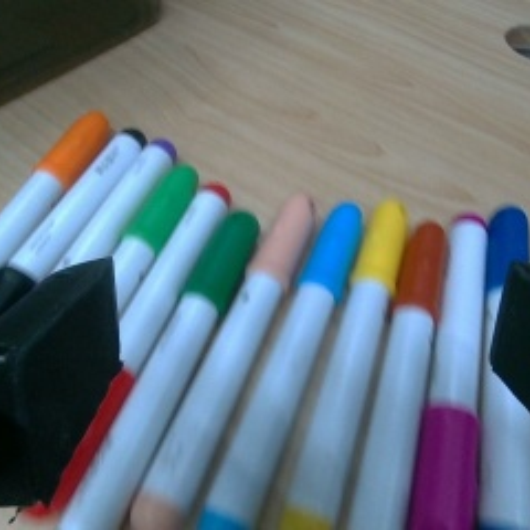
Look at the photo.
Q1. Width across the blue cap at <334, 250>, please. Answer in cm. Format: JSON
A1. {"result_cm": 1.5}

